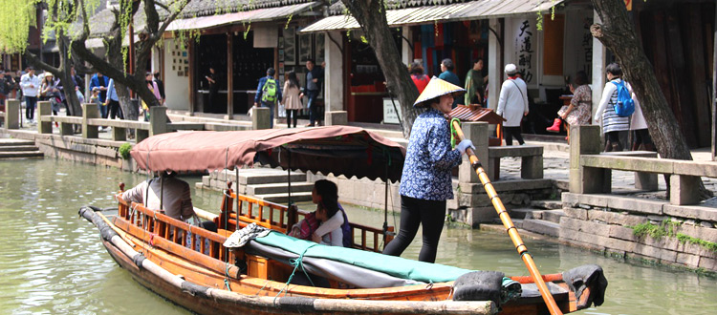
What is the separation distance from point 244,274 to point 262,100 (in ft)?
46.3

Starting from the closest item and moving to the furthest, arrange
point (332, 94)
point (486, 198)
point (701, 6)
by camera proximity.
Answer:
point (486, 198)
point (701, 6)
point (332, 94)

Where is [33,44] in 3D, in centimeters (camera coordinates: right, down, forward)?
(-1500, -523, 4122)

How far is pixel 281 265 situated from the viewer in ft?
23.1

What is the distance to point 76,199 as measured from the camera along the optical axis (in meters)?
14.7

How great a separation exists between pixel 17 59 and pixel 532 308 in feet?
129

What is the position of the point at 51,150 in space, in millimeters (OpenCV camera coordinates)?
(-7472, -174, 21688)

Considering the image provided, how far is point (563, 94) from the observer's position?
1697 centimetres

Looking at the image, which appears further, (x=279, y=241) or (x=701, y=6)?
(x=701, y=6)

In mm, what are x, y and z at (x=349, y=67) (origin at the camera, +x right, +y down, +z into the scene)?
(-220, -2184, 21562)

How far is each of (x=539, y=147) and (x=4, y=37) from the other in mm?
16786

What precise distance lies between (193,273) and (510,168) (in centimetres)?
699

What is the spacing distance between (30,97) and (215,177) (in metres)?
14.1

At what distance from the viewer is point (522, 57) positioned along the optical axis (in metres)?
17.1

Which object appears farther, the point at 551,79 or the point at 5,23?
the point at 5,23

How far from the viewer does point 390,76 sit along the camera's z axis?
44.6ft

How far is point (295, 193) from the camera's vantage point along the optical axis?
1453cm

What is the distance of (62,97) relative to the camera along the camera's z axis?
90.9ft

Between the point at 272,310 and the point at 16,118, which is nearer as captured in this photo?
the point at 272,310

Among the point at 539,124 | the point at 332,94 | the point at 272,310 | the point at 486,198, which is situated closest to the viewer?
the point at 272,310

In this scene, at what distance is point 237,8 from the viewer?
2227 centimetres

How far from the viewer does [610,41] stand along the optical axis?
9688 millimetres

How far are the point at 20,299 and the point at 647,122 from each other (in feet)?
22.8
